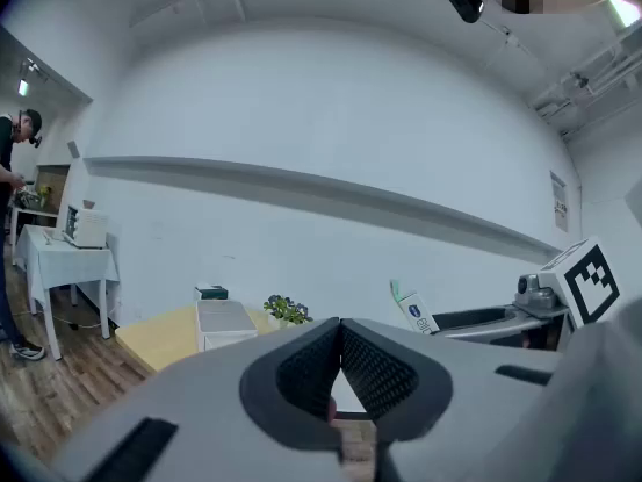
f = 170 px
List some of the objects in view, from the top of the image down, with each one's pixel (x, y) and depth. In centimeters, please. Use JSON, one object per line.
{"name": "potted purple flower", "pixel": [283, 309], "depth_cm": 72.1}
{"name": "white box", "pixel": [420, 319], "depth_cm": 15.1}
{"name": "white box", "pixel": [218, 323], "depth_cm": 49.9}

